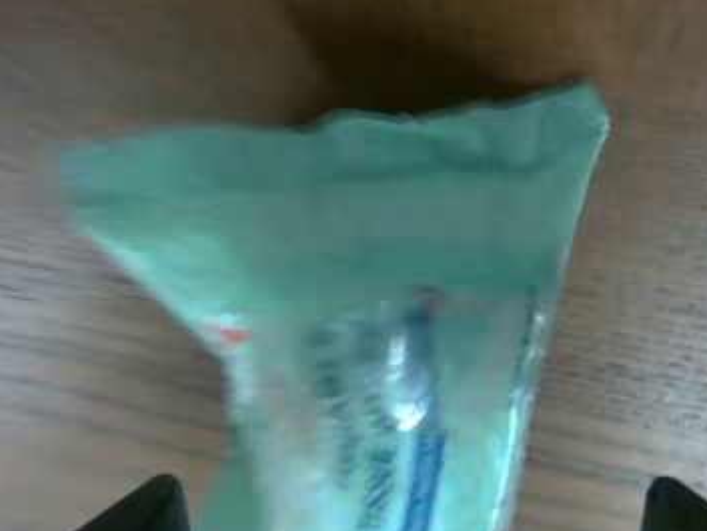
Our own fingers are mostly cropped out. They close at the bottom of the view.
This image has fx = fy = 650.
<question>Please say distance from gripper finger tip until the teal packet. I need it in centimeters. No need to be exact. Say it as you would aloud.</question>
<answer>four centimetres</answer>
